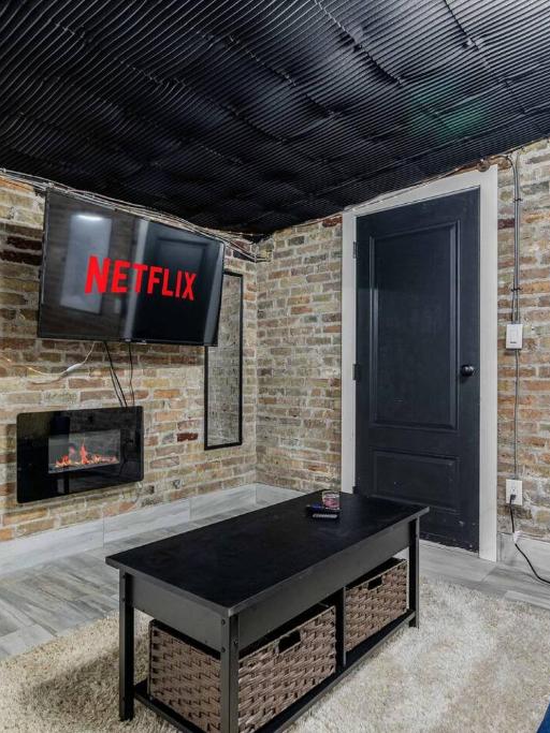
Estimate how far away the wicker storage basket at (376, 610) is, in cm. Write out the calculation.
Opposite edges: (405, 559), (346, 651)
Real size ≈ 43.0 cm
Apparent size = √((405 - 346)² + (651 - 559)²) = 109 px
Focal length ≈ 510 px
Depth = focal length × real size / apparent size = 510 × 43.0 / 109 = 201.2 cm
